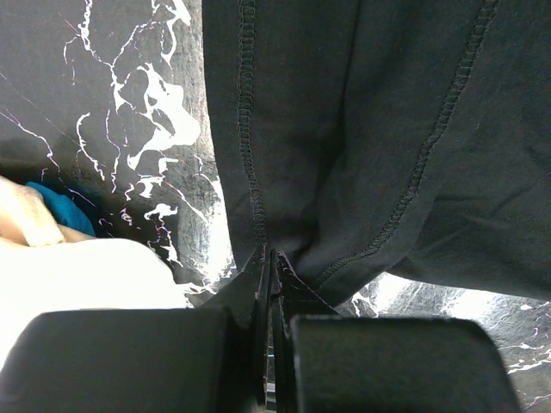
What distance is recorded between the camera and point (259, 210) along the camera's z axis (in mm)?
186

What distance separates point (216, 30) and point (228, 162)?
61 millimetres

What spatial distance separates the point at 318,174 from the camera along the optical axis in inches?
6.66

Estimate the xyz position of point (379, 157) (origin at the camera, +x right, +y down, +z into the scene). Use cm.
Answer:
(4.3, -2.2, 14.1)

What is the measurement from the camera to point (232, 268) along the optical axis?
228 mm

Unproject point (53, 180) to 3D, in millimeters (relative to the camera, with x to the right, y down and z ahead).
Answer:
(-126, -17, 188)

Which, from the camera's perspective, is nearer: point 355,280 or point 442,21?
point 442,21

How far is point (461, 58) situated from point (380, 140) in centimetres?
3.9

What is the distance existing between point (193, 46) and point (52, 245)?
13.1cm

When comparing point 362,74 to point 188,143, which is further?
point 188,143

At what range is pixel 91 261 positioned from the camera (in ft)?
0.617

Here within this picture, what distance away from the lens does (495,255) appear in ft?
0.579

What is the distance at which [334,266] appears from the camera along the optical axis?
7.35 inches

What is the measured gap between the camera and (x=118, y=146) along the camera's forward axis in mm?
169

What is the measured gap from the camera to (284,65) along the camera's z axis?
13.4 cm

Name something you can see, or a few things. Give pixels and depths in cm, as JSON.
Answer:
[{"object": "black t-shirt", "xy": [362, 128], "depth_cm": 13.9}]

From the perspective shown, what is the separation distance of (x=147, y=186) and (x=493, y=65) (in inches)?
6.62

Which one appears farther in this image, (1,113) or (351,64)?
(1,113)
